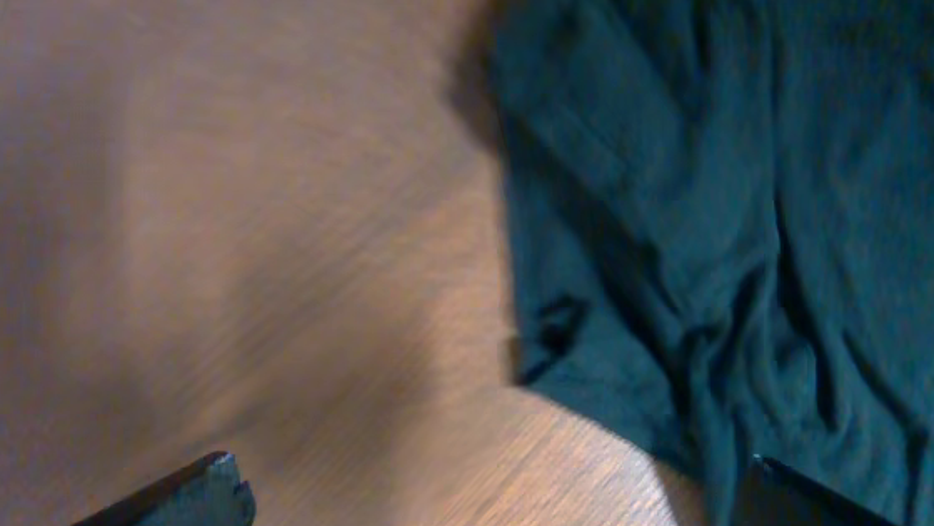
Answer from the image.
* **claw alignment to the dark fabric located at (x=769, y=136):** Right 9.1cm; up 4.2cm.
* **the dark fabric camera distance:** 17.8cm.
